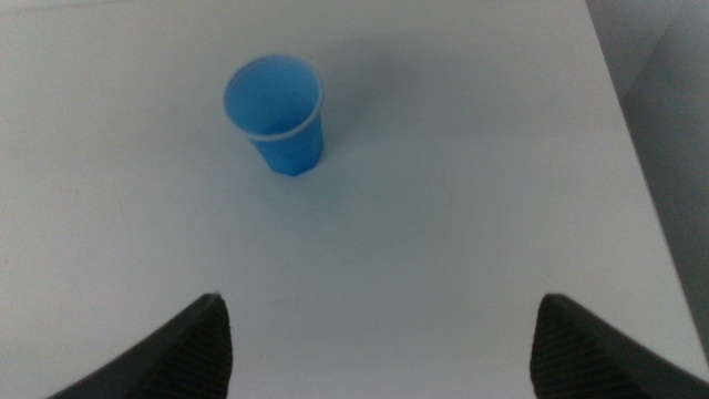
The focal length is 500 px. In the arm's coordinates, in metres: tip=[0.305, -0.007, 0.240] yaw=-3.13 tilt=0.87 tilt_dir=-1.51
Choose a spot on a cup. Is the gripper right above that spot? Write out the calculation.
Cup: pixel (278, 114)
Where the gripper would land: below the picture
Gap right in the picture ≈ -0.076 m
Gap up in the picture ≈ 0.217 m
Picture right, in the arm's axes = (cos(yaw), sin(yaw)) = (cos(-3.13), sin(-3.13)) = (-1.000, -0.012)
Picture up, in the arm's axes = (-sin(yaw), cos(yaw)) = (0.012, -1.000)
Move = gap right × picture right + gap up × picture up = -0.076 × (-1.000, -0.012) + 0.217 × (0.012, -1.000) = (0.079, -0.216) m
New position = tip + move = (0.305, -0.007) + (0.079, -0.216) = (0.384, -0.223) m
Distance to move = √(0.079² + (-0.216)²) = 0.230 m
Lined up (within 0.02 m)? 0.230 ≥ 0.02, so no
